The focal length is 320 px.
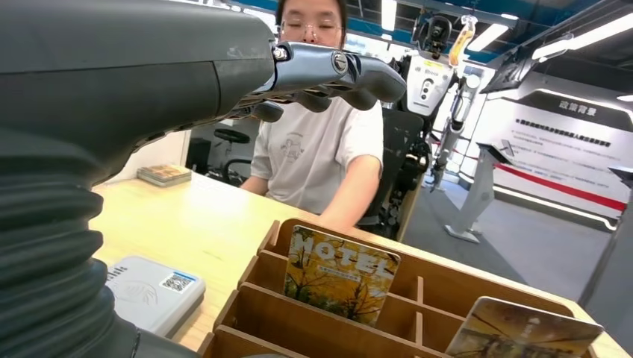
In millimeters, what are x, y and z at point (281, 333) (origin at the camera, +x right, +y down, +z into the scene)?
(-19, 82, 174)

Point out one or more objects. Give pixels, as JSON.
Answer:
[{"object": "reader", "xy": [149, 293]}, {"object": "tray", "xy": [321, 328]}]

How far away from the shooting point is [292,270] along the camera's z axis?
0.172m

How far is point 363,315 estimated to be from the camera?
174mm

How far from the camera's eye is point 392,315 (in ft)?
0.611

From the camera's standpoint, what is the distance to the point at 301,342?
17.3 cm

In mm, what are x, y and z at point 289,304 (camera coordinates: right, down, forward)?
(-14, 63, 167)

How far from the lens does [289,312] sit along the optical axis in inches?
6.65

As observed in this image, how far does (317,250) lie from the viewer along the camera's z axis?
0.533 ft

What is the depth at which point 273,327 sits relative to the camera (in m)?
0.174

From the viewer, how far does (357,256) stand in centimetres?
15.8
